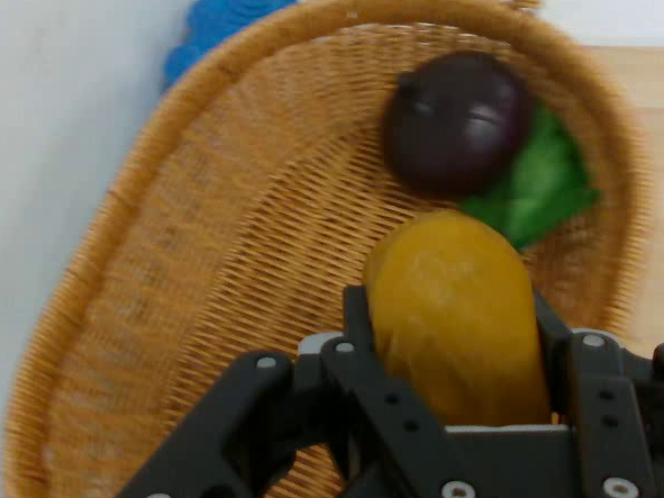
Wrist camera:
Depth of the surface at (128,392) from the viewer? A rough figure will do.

38 cm or so.

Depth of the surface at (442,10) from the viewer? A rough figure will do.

38 cm or so.

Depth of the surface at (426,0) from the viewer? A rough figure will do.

38 cm or so.

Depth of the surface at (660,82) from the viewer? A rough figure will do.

41 cm or so.

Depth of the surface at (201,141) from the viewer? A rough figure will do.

41 cm or so.

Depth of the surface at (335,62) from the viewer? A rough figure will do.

42 cm or so.

